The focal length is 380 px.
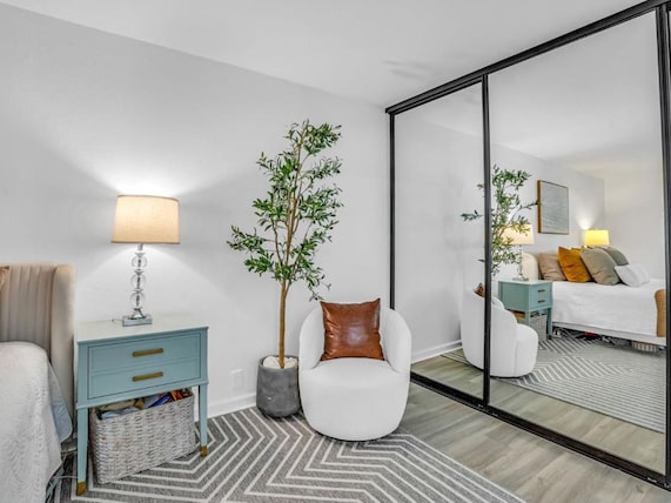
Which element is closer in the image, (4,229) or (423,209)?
(4,229)

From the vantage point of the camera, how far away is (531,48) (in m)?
2.42

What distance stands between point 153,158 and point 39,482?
1791mm

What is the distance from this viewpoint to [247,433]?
7.73 ft

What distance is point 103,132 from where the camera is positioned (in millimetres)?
2246

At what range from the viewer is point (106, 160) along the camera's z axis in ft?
7.39

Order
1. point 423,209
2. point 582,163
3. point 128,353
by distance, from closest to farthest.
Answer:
point 128,353
point 582,163
point 423,209

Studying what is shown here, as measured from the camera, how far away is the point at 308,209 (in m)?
2.66

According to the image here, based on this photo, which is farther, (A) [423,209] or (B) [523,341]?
(A) [423,209]

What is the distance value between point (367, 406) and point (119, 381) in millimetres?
1320

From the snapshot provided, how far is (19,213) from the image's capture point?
2.02m

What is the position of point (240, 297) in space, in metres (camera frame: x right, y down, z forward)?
(-0.69, 0.34, 2.73)

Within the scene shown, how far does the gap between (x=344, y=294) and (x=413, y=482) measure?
5.26ft

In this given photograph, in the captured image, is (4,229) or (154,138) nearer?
(4,229)

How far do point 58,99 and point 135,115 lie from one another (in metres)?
0.39

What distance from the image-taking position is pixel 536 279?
2.48m

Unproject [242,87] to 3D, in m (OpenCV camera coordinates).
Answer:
(-0.67, -1.19, 2.72)

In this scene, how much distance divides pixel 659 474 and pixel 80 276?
324 centimetres

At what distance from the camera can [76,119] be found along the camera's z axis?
7.11ft

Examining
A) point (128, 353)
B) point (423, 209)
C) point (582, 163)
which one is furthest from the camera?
point (423, 209)

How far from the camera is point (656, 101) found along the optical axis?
6.27 ft

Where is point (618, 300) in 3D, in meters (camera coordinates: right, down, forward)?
(1.56, 0.27, 2.09)

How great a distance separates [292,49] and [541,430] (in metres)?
2.87
